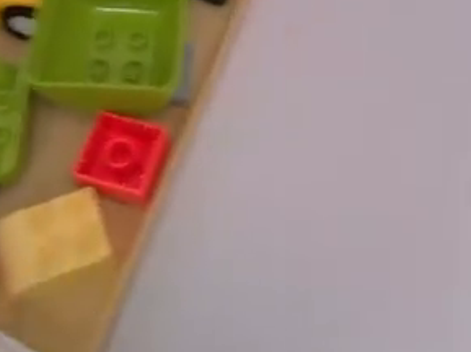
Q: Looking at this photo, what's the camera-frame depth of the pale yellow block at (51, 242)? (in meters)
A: 0.255 m
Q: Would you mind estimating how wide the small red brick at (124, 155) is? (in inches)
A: 1.3 in
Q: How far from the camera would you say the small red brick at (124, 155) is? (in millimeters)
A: 279 mm
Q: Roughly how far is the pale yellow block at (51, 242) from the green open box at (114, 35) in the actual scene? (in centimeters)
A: 10.0 cm
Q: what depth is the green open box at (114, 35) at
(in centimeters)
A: 30.3 cm
